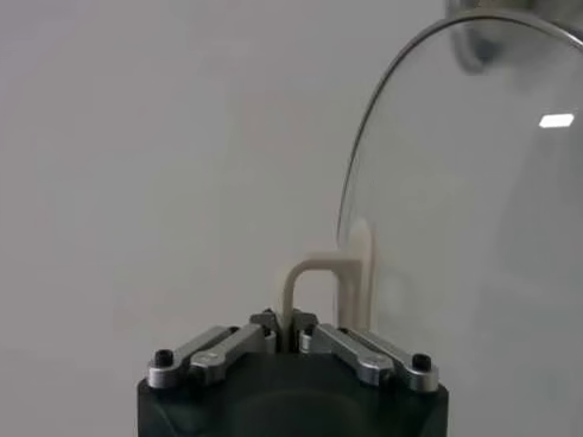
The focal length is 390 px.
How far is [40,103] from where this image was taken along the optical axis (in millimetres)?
518

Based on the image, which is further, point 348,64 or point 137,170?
point 137,170

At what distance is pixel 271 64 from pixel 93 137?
262mm

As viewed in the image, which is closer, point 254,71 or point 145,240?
point 254,71

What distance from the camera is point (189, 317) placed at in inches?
20.96

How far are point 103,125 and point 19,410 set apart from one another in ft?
1.509

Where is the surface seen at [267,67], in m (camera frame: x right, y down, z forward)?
(-0.030, -0.187, 0.484)

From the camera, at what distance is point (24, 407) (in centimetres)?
57.2

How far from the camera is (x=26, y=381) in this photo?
56.6 cm

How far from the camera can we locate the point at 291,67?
47.9cm

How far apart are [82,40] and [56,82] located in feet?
0.221

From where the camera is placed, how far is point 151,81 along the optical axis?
50.3cm

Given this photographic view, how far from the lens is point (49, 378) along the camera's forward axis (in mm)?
560

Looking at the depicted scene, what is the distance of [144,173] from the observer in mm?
518

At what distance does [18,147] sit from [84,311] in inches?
9.94

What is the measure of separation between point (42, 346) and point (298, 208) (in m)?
0.435

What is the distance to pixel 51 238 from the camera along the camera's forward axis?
0.539 metres

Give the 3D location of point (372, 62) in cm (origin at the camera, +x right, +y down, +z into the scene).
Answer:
(9.4, -18.3, 46.6)

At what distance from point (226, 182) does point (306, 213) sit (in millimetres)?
113

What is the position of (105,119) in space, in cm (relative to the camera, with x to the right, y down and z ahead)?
(-25.4, -13.5, 51.5)
